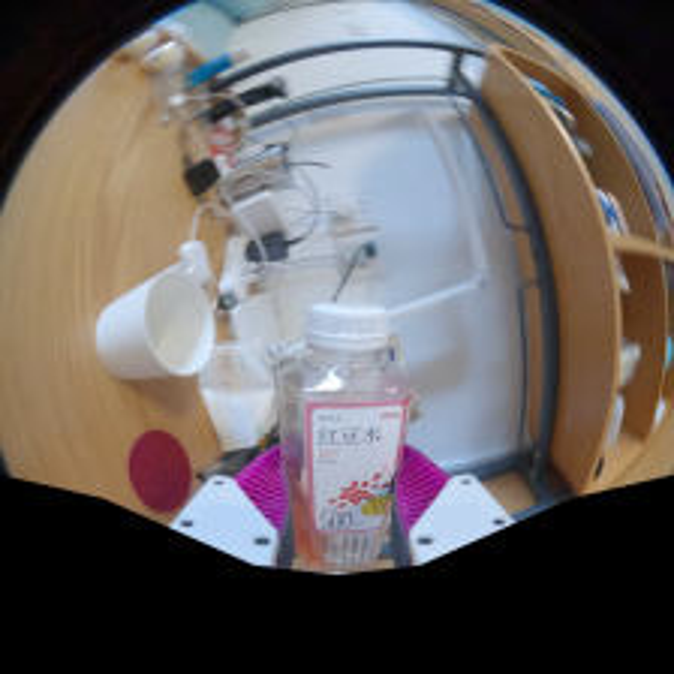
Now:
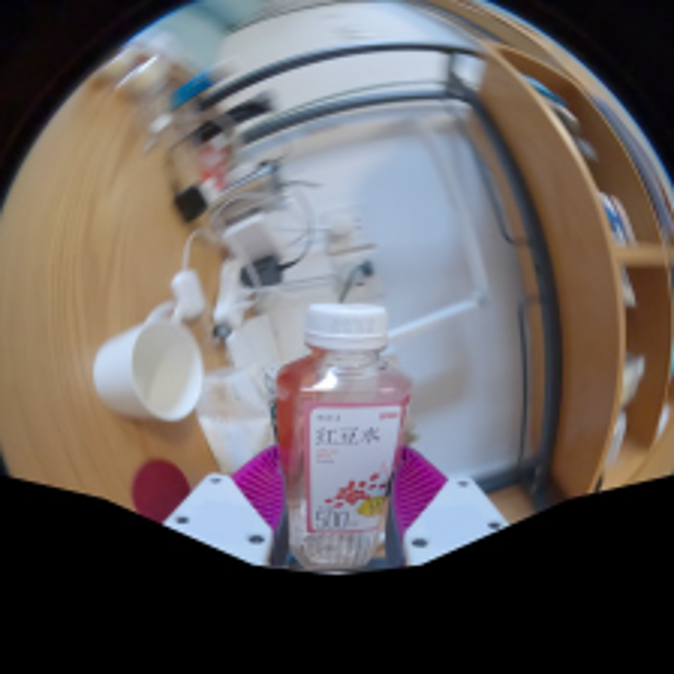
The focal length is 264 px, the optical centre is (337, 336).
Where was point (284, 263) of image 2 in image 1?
[290, 239]
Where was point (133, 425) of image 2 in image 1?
[134, 392]
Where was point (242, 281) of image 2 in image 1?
[248, 255]
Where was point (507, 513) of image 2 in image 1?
[507, 503]
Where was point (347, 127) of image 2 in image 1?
[354, 116]
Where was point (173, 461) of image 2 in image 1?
[173, 434]
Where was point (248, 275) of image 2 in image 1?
[255, 248]
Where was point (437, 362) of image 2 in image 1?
[438, 343]
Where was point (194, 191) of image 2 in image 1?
[208, 162]
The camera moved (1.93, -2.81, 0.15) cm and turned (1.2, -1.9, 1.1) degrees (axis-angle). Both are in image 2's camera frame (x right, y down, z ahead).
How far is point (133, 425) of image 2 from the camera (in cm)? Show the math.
Same point in image 1: (134, 392)
Lens distortion: too large to triangulate
Depth ~ 18.1 cm
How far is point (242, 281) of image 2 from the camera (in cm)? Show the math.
Same point in image 1: (248, 255)
Lens distortion: too large to triangulate
Depth ~ 37.3 cm
